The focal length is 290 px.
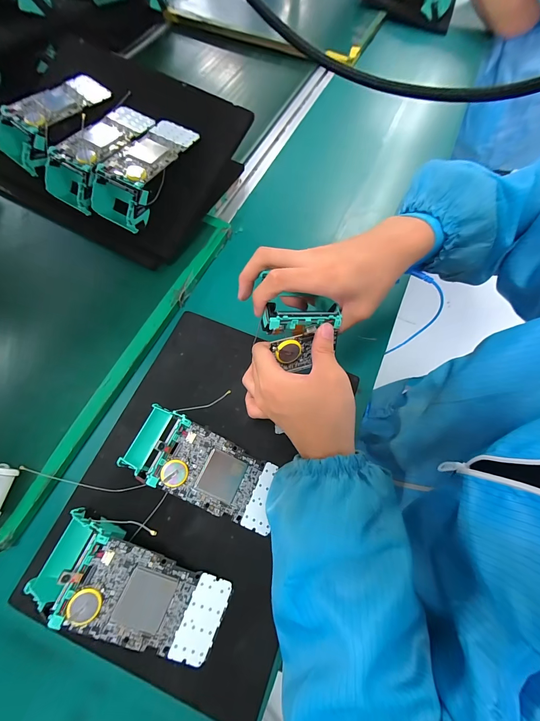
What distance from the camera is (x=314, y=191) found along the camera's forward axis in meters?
0.772

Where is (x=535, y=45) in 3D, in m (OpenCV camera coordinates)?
(0.716, -0.849, 0.776)

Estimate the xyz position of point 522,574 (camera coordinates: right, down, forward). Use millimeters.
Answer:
(153, 130, 175)

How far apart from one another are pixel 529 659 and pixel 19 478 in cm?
43.3

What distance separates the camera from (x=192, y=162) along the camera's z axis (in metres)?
0.403

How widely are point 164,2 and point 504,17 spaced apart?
857mm

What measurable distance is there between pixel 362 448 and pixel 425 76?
3.579ft

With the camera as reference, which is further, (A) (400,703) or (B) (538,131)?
(B) (538,131)

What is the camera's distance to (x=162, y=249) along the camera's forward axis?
16.07 inches

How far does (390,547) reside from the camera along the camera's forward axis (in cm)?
20.0

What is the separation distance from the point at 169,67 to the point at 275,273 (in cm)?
91.9

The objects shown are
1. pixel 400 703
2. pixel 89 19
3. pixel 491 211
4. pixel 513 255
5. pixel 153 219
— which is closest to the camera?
pixel 400 703

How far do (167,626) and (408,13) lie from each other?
1382mm

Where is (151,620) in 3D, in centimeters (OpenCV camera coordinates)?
(-10.3, 22.7, 25.1)

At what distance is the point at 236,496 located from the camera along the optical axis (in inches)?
11.58

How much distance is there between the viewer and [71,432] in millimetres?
323

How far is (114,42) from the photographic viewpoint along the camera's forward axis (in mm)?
644

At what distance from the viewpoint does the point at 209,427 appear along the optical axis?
13.20 inches

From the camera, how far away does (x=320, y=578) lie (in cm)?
20.0

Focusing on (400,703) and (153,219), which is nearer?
(400,703)

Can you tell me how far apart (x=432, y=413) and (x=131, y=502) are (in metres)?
0.334

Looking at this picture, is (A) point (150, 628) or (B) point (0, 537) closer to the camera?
(A) point (150, 628)

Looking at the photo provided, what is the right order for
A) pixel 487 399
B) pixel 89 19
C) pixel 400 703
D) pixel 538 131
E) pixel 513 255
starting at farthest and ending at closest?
1. pixel 538 131
2. pixel 89 19
3. pixel 513 255
4. pixel 487 399
5. pixel 400 703
